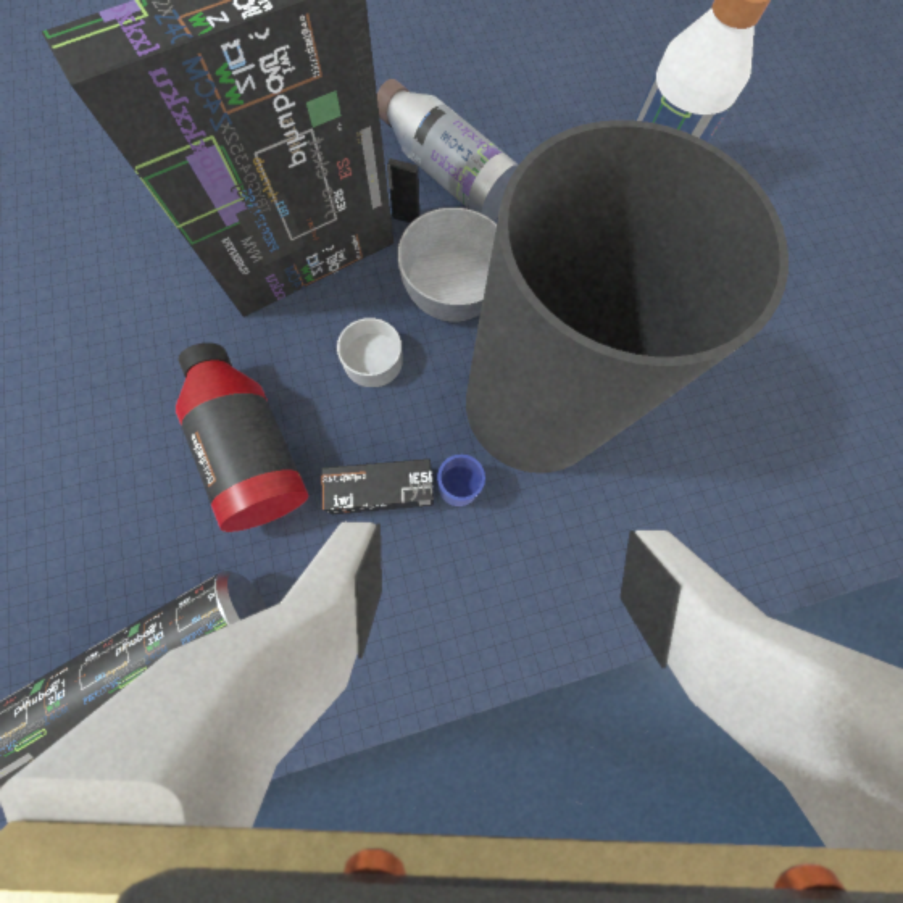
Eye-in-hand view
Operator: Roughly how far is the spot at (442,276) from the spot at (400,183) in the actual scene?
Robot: 73 mm
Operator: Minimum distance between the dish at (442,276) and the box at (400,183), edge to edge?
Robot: 22 mm
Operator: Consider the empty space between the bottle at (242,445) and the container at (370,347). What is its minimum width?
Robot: 56 mm
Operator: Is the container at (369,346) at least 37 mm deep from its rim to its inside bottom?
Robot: no
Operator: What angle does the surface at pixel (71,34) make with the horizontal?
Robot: 0°
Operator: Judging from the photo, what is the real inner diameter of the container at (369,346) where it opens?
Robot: 43 mm
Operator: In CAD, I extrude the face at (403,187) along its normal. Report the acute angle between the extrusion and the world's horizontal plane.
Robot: 0°
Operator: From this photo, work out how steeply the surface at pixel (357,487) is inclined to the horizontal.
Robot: 0°
